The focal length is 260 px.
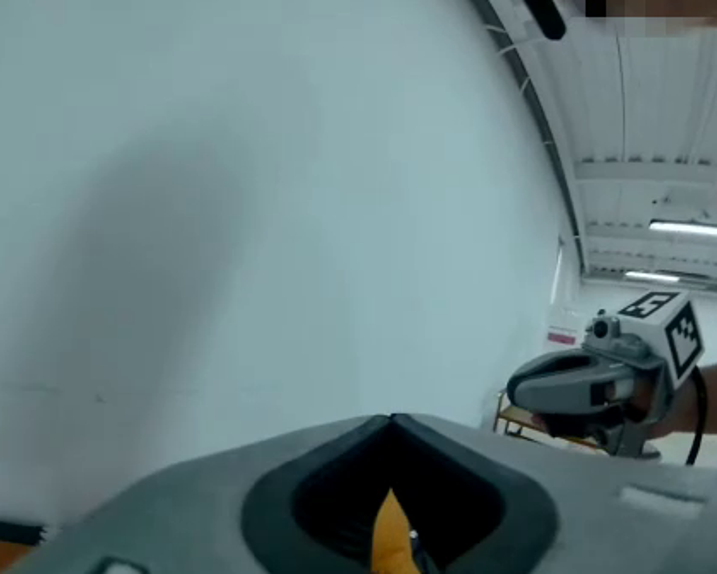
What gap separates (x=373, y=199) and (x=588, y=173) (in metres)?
2.86

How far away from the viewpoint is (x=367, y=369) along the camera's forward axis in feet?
2.24

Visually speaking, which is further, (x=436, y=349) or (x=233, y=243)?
(x=436, y=349)

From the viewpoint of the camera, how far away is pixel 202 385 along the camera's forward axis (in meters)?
0.42

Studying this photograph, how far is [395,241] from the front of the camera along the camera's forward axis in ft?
2.32

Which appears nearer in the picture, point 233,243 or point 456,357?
point 233,243

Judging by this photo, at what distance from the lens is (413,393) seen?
0.83 meters

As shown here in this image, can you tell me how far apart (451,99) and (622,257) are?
251.12 inches

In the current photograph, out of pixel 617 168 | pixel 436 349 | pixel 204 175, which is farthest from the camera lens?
pixel 617 168

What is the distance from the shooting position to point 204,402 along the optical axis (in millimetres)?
422

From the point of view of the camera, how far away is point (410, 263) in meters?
0.76

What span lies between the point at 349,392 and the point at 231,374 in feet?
1.01

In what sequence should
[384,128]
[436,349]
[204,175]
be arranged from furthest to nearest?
1. [436,349]
2. [384,128]
3. [204,175]

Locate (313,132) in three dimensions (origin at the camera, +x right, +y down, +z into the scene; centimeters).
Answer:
(-10.3, -33.2, 51.3)

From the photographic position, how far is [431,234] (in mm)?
815

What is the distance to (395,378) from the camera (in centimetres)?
76.1

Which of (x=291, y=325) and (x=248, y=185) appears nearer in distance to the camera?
(x=248, y=185)

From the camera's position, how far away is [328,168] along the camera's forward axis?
549mm

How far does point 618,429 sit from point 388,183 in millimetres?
684

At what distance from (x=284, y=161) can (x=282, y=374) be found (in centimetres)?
43.4

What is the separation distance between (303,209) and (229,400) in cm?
40.4

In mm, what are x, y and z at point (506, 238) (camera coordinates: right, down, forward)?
(815, -279, 1282)

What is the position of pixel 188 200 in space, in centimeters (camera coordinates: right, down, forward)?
(-28.1, -14.1, 38.4)
